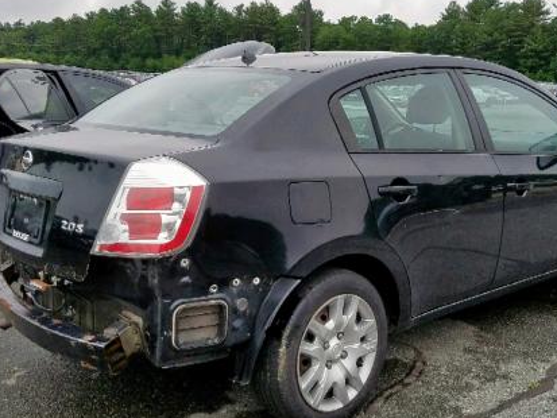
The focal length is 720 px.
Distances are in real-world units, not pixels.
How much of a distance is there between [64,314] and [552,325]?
2.76 meters

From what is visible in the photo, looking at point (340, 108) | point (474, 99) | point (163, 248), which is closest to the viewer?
point (163, 248)

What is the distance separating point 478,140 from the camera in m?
3.59

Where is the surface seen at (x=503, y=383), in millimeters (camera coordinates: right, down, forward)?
(1083, 841, 3398)

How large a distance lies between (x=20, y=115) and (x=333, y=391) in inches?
161

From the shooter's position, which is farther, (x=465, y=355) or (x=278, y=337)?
(x=465, y=355)

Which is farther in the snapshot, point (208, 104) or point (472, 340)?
point (472, 340)

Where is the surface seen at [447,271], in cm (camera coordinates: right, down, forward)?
(81, 30, 341)

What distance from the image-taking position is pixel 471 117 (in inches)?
142

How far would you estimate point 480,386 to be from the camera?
133 inches

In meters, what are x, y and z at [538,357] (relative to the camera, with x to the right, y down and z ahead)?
(1.36, 0.78, 3.69)

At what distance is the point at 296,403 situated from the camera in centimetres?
284

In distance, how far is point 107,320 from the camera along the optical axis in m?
2.77

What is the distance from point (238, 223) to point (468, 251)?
138 centimetres

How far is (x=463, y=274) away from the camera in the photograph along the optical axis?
11.5 feet

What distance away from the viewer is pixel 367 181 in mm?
3013

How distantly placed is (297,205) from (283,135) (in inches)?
11.9

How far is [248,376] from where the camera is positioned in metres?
2.78

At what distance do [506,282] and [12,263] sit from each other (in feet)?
8.04

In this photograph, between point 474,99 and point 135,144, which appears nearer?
point 135,144

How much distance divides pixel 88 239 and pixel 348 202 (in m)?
1.02

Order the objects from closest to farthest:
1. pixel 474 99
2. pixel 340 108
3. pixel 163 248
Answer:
pixel 163 248, pixel 340 108, pixel 474 99

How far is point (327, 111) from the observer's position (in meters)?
3.05
